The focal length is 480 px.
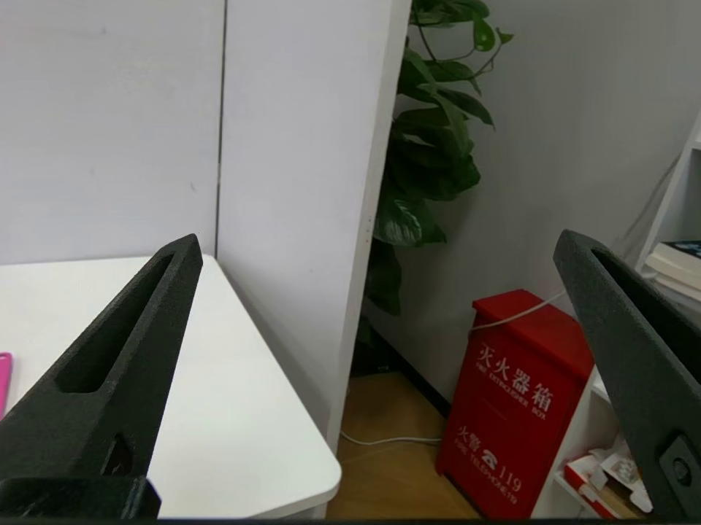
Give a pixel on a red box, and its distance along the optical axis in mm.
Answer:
[521, 394], 1139 mm

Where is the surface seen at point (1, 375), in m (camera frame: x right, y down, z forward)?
(-0.410, 0.132, 0.543)

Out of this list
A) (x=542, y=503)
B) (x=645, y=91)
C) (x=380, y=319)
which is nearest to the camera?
(x=645, y=91)

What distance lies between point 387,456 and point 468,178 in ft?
3.008

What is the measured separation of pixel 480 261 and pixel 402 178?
1.729ft

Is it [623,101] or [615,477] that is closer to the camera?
[615,477]

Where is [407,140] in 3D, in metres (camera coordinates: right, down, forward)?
(0.121, -0.260, 1.019)

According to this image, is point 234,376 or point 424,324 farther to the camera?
point 424,324

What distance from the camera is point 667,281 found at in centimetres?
76.5

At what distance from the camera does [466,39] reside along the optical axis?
1.359 m

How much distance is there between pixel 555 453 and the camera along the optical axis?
1.070 metres

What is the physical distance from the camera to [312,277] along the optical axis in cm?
73.0

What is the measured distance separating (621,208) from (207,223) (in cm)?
89.8

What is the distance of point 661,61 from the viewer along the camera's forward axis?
3.164 feet

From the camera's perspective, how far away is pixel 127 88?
77.6 cm

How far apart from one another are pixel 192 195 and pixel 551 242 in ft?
2.909

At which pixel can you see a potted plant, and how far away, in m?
(433, 146), 1.007 m

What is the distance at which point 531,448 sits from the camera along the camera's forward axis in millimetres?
1125

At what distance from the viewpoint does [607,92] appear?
1.065m
